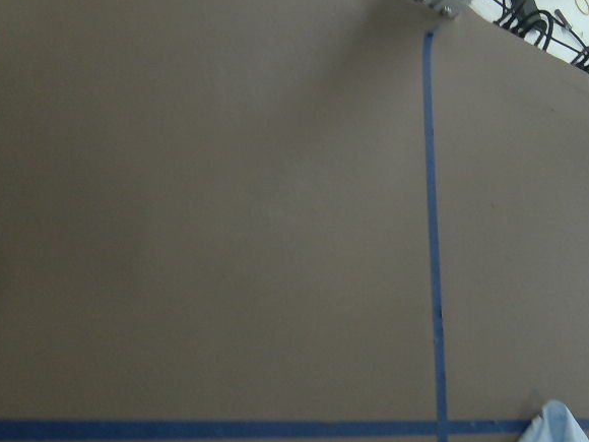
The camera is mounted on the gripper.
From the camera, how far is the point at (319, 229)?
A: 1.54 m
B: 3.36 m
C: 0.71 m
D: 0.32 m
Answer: D: 0.32 m
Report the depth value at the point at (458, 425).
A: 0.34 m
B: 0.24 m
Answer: A: 0.34 m
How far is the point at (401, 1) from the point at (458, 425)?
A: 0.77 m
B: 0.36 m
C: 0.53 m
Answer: B: 0.36 m
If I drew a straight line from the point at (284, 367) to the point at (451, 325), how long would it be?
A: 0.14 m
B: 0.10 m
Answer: A: 0.14 m
